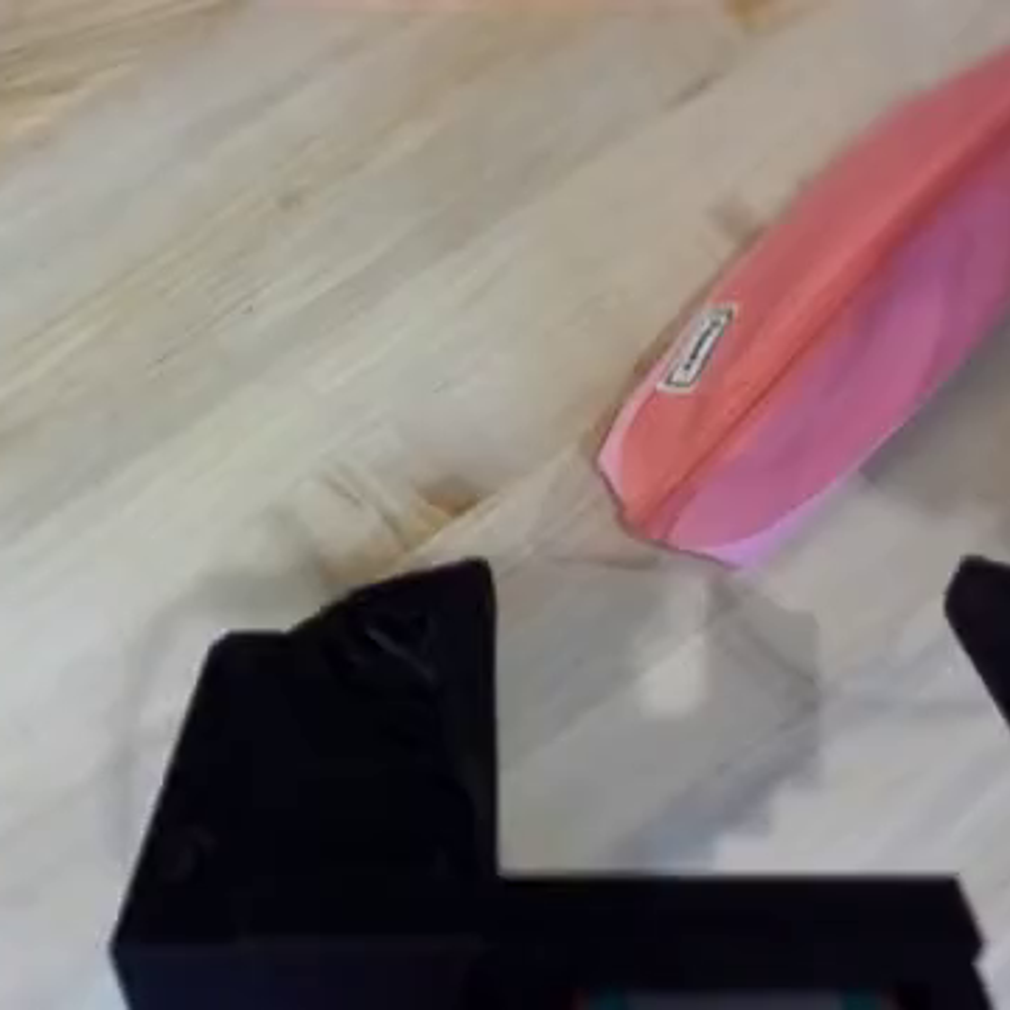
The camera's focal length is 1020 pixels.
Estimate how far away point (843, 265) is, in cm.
32.8
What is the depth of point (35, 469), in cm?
39.5
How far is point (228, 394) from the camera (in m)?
0.404
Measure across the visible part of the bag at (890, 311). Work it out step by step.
Real size ~ 8.2 cm
Edges: (785, 210), (953, 372)
Size in pixels = sqrt((953 - 785)**2 + (372 - 210)**2) = 233 px
